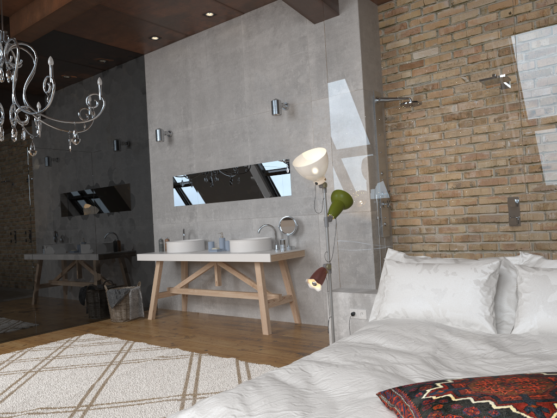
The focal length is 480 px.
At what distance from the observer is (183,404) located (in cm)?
288

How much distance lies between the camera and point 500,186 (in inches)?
124

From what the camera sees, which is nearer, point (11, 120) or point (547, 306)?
point (547, 306)

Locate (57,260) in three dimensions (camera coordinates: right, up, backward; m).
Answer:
(-2.44, -0.57, -5.33)

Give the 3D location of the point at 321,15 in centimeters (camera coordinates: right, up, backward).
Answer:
(41, 184, -460)

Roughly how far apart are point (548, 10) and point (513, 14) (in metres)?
0.20

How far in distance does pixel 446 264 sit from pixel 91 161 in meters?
4.38

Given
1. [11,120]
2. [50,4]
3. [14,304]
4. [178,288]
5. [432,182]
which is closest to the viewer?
[432,182]

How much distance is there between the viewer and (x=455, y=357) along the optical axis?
2300 millimetres

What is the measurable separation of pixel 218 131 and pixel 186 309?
2.23 meters

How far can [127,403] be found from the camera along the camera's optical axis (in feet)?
9.70

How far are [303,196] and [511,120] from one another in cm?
222

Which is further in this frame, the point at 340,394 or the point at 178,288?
the point at 178,288

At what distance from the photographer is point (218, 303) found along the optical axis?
18.6 ft

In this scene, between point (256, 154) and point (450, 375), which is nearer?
point (450, 375)

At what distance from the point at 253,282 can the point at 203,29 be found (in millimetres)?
3031

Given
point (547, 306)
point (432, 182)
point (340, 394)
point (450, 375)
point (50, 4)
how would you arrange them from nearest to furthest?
point (340, 394), point (450, 375), point (547, 306), point (432, 182), point (50, 4)

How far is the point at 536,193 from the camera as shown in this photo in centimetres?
303

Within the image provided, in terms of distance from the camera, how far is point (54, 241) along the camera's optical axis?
17.4 feet

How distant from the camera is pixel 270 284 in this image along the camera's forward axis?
5.18m

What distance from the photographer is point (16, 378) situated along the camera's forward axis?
11.8ft

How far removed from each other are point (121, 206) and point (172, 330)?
1.86 m

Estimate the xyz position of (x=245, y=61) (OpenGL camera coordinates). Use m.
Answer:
(-0.36, 1.63, -5.33)
